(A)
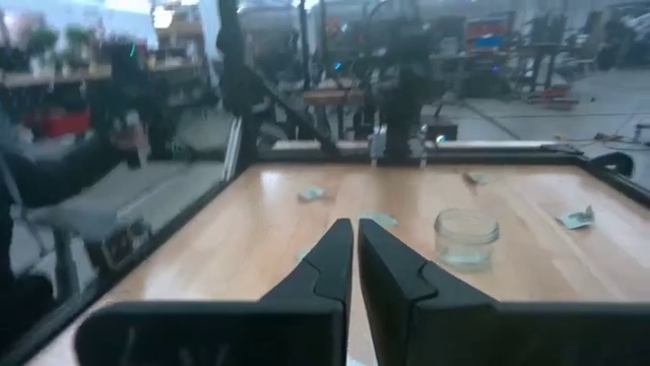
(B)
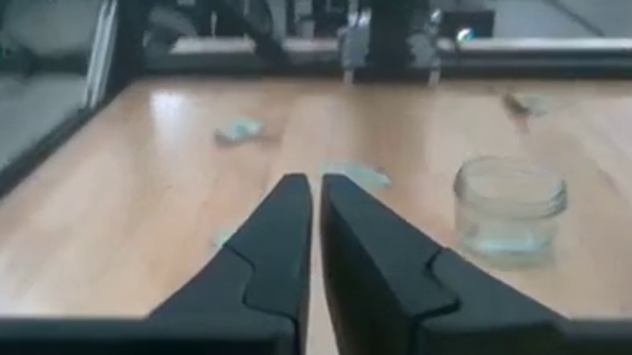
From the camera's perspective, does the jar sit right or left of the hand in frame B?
right
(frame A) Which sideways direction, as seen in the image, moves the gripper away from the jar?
left
